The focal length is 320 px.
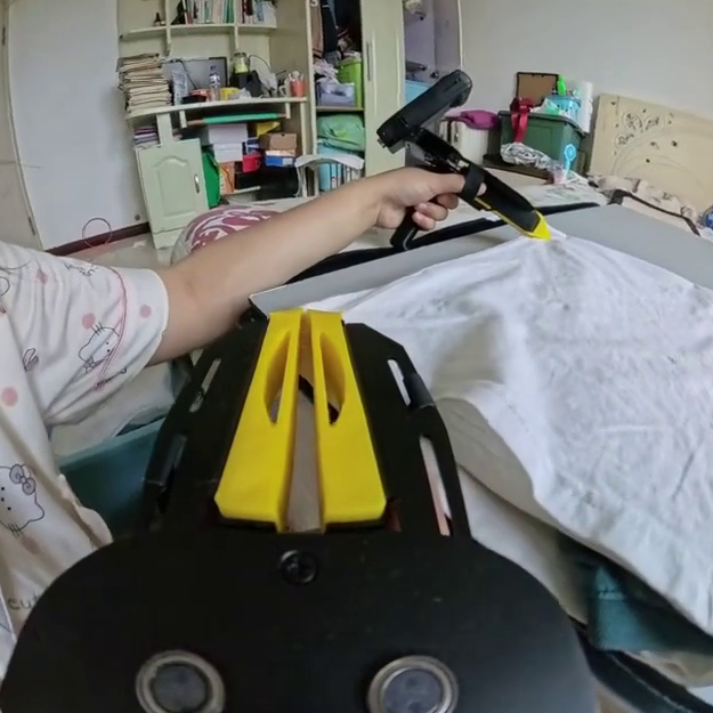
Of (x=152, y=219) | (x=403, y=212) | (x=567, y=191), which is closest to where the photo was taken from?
(x=403, y=212)

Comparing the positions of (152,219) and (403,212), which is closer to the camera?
(403,212)

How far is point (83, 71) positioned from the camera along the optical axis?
1.351m

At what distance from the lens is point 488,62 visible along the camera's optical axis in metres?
2.195

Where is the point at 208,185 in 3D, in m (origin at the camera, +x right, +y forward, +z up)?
(-1.211, 2.274, 1.431)

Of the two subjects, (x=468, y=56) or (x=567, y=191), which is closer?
(x=567, y=191)

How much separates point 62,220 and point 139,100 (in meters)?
1.418

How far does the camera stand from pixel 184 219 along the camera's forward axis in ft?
7.125

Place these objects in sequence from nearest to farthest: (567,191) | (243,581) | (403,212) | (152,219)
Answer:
(243,581) < (403,212) < (567,191) < (152,219)

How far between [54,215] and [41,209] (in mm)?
140

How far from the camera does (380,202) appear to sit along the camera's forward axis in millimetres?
340

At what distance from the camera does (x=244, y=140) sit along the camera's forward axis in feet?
7.794

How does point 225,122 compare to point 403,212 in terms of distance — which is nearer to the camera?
point 403,212

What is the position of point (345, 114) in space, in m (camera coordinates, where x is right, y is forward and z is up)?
(-0.027, 2.485, 2.212)

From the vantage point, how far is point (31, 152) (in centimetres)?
144.6

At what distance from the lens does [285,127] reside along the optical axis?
95.36 inches

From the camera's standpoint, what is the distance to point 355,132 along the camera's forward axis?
2.567 m

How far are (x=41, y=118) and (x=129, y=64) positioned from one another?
1059 mm

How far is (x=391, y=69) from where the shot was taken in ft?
7.635

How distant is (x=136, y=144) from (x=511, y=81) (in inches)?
130.07

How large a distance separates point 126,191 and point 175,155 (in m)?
0.846

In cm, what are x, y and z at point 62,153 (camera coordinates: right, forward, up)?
(-247.4, 164.9, 171.9)

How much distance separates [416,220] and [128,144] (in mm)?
3109
